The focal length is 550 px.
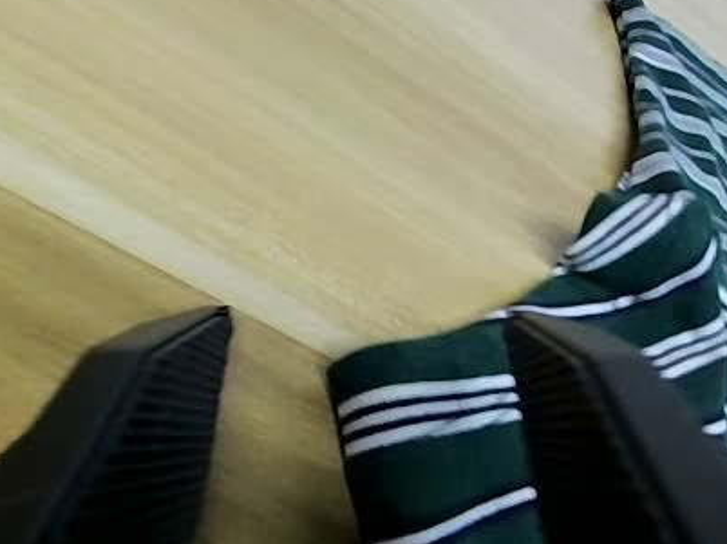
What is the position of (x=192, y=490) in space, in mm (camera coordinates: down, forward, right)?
(33, 83, -26)

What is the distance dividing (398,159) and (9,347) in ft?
0.330

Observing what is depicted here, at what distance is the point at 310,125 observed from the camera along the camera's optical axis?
0.138 metres

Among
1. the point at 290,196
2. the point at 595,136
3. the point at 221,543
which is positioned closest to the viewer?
the point at 221,543

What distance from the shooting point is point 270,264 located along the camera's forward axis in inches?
4.36

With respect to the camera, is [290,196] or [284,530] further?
[290,196]

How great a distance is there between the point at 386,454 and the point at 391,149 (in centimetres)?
8.3

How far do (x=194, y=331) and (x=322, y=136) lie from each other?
7.3 centimetres

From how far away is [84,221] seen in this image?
9.6 cm

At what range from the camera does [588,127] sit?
0.213m

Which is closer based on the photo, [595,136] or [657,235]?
[657,235]

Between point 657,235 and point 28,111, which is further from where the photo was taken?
point 657,235

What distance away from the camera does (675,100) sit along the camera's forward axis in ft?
0.802

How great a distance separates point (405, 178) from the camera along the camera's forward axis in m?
0.146

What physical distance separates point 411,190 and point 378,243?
2.3 centimetres

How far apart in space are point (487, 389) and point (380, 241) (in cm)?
4.1

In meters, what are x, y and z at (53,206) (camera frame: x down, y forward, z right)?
(-0.011, 0.095, -0.055)

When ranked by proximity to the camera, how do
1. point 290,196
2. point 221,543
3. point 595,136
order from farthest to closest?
1. point 595,136
2. point 290,196
3. point 221,543

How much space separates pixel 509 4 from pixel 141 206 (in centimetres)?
20.1

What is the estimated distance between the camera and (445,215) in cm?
14.5

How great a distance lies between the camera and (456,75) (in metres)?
0.187

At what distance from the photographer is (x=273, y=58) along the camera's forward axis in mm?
144

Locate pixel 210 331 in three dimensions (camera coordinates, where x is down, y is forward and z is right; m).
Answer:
(0.010, 0.088, -0.025)
